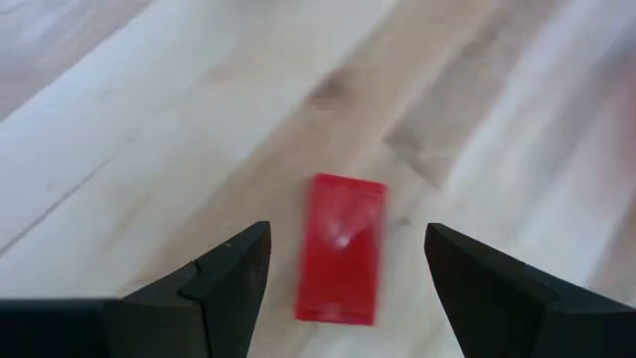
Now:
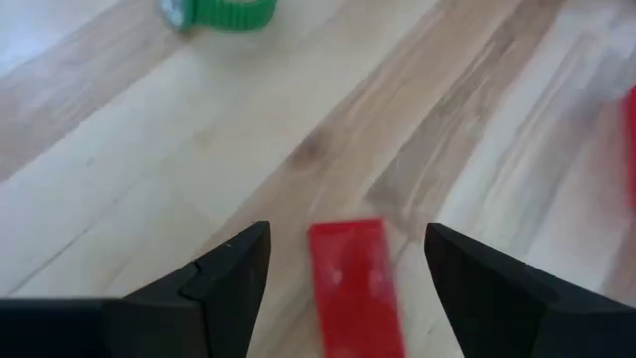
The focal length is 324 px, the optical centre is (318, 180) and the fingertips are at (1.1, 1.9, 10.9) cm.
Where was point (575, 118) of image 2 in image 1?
[606, 67]
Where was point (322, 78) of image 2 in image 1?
[344, 10]
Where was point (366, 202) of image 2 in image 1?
[383, 146]
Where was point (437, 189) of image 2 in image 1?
[458, 134]
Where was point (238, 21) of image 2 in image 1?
out of view
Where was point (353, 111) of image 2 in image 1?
[377, 49]
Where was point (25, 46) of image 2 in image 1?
out of view
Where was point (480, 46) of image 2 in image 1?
out of view
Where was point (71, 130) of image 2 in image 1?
[78, 60]
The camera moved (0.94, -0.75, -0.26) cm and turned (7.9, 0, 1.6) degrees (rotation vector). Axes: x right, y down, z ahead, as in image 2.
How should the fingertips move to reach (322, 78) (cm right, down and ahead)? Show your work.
Same point in image 1: (344, 10)
Lens distortion: small
Without the rotation = (344, 10) rotated by (-7.9, 0, -1.6) degrees = (339, 63)
Shift in x = 339 - 322 = 17 px
Pixels from centre = 339 - 318 = 21 px
Depth = (focal length * move right - pixels from centre * move ahead) / shift = (324 * 0.94 - 21 * (-0.26)) / 17 = (304.56 - (-5.46)) / 17 = 310.02 / 17 = 18.2 cm
Right of the camera = (x - centre x) * depth / focal length = (322 - 318) * 18.2 / 324 = 0.2 cm
Down from the camera = (y - centre y) * depth / focal length = (78 - 180) * 18.2 / 324 = -5.7 cm
Offset = (right, down, depth) - fingertips = (0.2, -5.7, 18.2) - (1.1, 1.9, 10.9) = (-0.9, -7.6, 7.3) cm
Is that point where the fingertips would close? no
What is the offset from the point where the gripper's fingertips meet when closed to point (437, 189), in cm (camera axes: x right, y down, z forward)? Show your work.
Same point in image 1: (458, 134)
Lens distortion: small
Without the rotation = (458, 134) rotated by (-7.9, 0, -1.6) degrees = (456, 175)
Shift in x = 456 - 437 = 19 px
Pixels from centre = 456 - 318 = 138 px
Depth = (focal length * move right - pixels from centre * move ahead) / shift = (324 * 0.94 - 138 * (-0.26)) / 19 = (304.56 - (-35.88)) / 19 = 340.44 / 19 = 17.9 cm
Right of the camera = (x - centre x) * depth / focal length = (437 - 318) * 17.9 / 324 = 6.6 cm
Down from the camera = (y - centre y) * depth / focal length = (189 - 180) * 17.9 / 324 = 0.5 cm
Offset = (right, down, depth) - fingertips = (6.6, 0.5, 17.9) - (1.1, 1.9, 10.9) = (5.5, -1.4, 7.0) cm
Is that point where the fingertips would close? no
